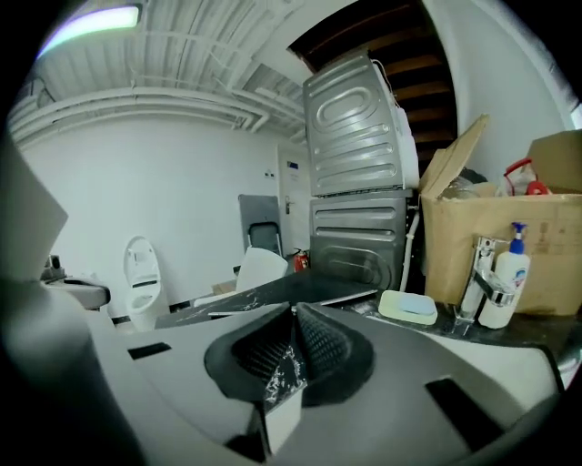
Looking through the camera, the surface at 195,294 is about 1.70 m away.
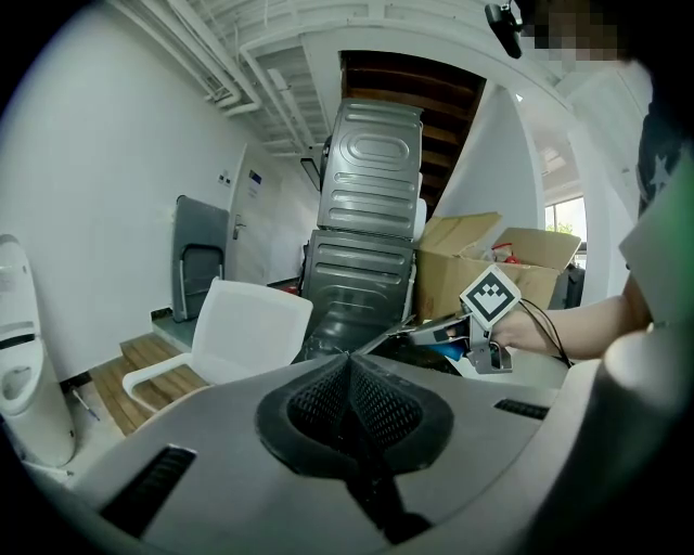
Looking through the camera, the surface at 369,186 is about 0.76 m away.
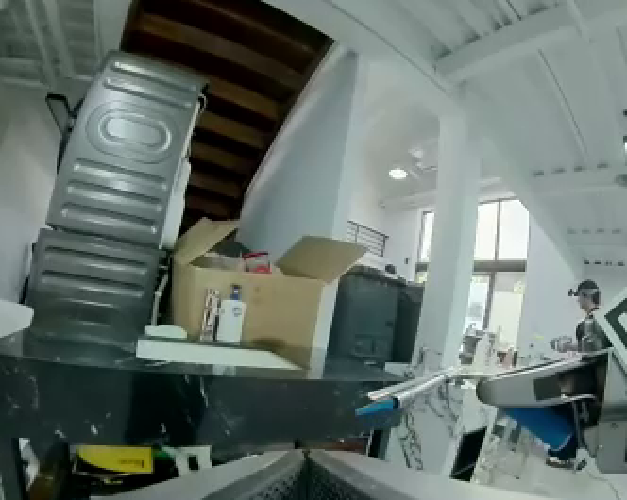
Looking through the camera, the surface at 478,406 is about 1.11 m away.
